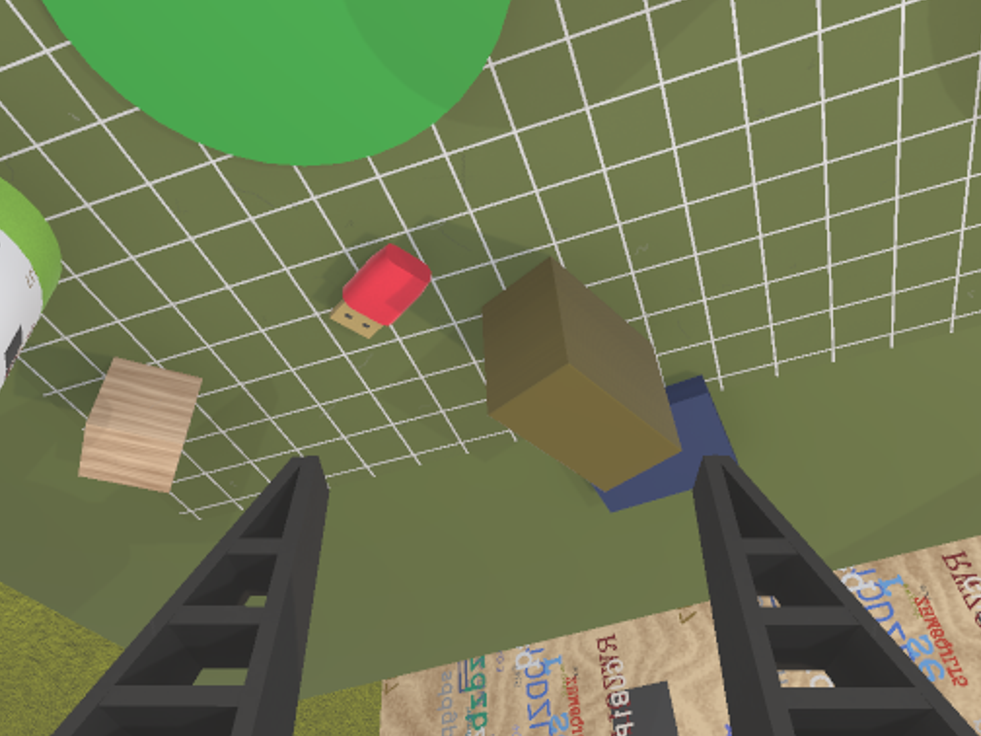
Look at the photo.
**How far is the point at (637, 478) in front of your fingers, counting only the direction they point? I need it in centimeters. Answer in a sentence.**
Counting only the direction the gripper points, the point at (637, 478) is ahead of the jaw tips by 10 cm.

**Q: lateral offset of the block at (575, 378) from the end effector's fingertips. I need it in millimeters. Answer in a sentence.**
In the left-right direction, the block at (575, 378) is displaced from the claw by 18 mm to the right.

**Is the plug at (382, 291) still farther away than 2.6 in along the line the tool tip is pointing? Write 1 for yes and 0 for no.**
1

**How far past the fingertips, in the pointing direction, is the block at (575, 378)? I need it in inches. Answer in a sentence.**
The remaining forward travel before the fingers are even with the block at (575, 378) is 3 in.

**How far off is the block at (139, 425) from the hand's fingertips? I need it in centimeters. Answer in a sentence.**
The gap from the gripper tips to the block at (139, 425) is around 16 cm.

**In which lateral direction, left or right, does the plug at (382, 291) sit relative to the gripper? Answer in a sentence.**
The plug at (382, 291) lies to the gripper's left.

